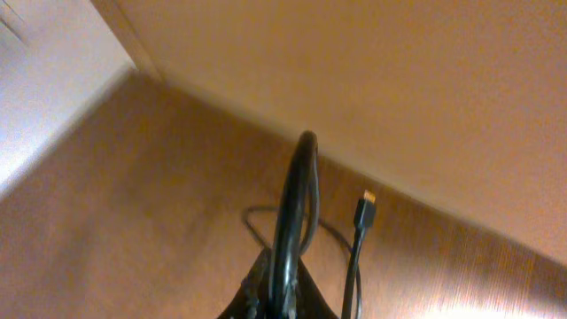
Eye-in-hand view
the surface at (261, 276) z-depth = 3 inches
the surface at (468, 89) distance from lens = 9 inches
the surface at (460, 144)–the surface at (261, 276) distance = 11 inches
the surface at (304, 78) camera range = 13 inches
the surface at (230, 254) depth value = 15 inches
